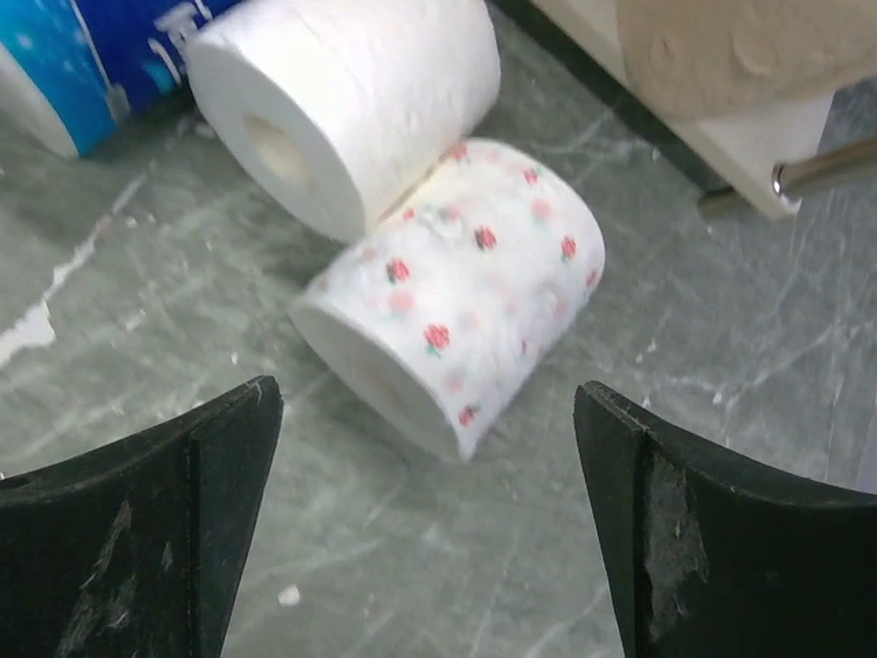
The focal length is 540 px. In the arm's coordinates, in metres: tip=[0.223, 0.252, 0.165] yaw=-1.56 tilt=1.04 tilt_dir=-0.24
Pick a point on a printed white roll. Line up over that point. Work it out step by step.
Printed white roll: at (452, 310)
Spot straight below the gripper: (331, 384)
Offset right in the image: about 0.025 m
Offset up in the image: about 0.029 m
Image right, in the arm's axes = (cos(yaw), sin(yaw)) = (cos(-1.56), sin(-1.56)) = (0.011, -1.000)
Image up, in the arm's axes = (-sin(yaw), cos(yaw)) = (1.000, 0.011)
Move = offset right * image right + offset up * image up = 0.025 * (0.011, -1.000) + 0.029 * (1.000, 0.011) = (0.029, -0.025) m
New position = tip + move = (0.223, 0.252) + (0.029, -0.025) = (0.252, 0.227) m
Distance to move = sqrt(0.029^2 + (-0.025)^2) = 0.038 m
Already lined up (within 0.02 m)? 0.038 >= 0.02, so no
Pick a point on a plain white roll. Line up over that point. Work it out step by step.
Plain white roll: at (344, 104)
Spot straight below the gripper: (331, 384)
Offset right in the image: about -0.018 m, ignoring height (the point only appears right of the landing spot because of the viewpoint)
Offset up in the image: about 0.105 m
Image right, in the arm's axes = (cos(yaw), sin(yaw)) = (cos(-1.56), sin(-1.56)) = (0.011, -1.000)
Image up, in the arm's axes = (-sin(yaw), cos(yaw)) = (1.000, 0.011)
Move = offset right * image right + offset up * image up = -0.018 * (0.011, -1.000) + 0.105 * (1.000, 0.011) = (0.105, 0.019) m
New position = tip + move = (0.223, 0.252) + (0.105, 0.019) = (0.328, 0.271) m
Distance to move = sqrt(0.105^2 + 0.019^2) = 0.107 m
Already lined up (within 0.02 m)? 0.107 >= 0.02, so no
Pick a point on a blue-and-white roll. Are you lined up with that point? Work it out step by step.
Blue-and-white roll: at (95, 54)
Spot straight below the gripper: (331, 384)
Offset right in the image: about -0.103 m
Offset up in the image: about 0.116 m
Image right, in the arm's axes = (cos(yaw), sin(yaw)) = (cos(-1.56), sin(-1.56)) = (0.011, -1.000)
Image up, in the arm's axes = (-sin(yaw), cos(yaw)) = (1.000, 0.011)
Move = offset right * image right + offset up * image up = -0.103 * (0.011, -1.000) + 0.116 * (1.000, 0.011) = (0.115, 0.104) m
New position = tip + move = (0.223, 0.252) + (0.115, 0.104) = (0.338, 0.356) m
Distance to move = sqrt(0.115^2 + 0.104^2) = 0.155 m
Lined up (within 0.02 m)? 0.155 >= 0.02, so no
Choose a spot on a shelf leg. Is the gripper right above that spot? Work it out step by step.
Shelf leg: at (822, 174)
Spot straight below the gripper: (331, 384)
Offset right in the image: about 0.292 m
Offset up in the image: about 0.134 m
Image right, in the arm's axes = (cos(yaw), sin(yaw)) = (cos(-1.56), sin(-1.56)) = (0.011, -1.000)
Image up, in the arm's axes = (-sin(yaw), cos(yaw)) = (1.000, 0.011)
Move = offset right * image right + offset up * image up = 0.292 * (0.011, -1.000) + 0.134 * (1.000, 0.011) = (0.137, -0.291) m
New position = tip + move = (0.223, 0.252) + (0.137, -0.291) = (0.360, -0.039) m
Distance to move = sqrt(0.137^2 + (-0.291)^2) = 0.322 m
Lined up (within 0.02 m)? 0.322 >= 0.02, so no
